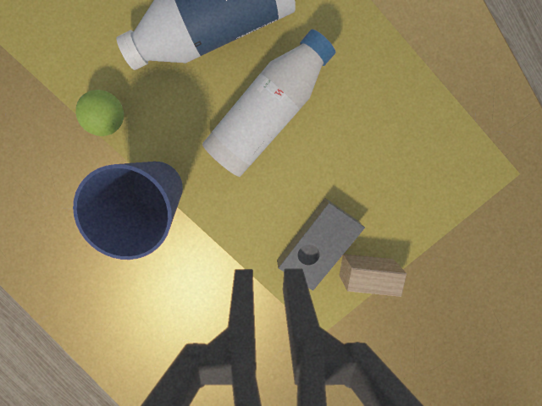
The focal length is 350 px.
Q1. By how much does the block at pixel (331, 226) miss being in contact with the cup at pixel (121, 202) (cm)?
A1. 12.2 cm

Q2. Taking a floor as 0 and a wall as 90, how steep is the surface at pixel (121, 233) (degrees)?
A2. 83°

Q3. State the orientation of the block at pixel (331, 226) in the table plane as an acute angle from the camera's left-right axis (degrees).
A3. 55°

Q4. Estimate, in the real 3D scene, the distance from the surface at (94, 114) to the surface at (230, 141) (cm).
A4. 12.5 cm

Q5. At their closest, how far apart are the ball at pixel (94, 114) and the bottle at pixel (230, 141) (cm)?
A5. 8.0 cm

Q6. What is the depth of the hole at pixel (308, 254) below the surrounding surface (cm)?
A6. 1.2 cm

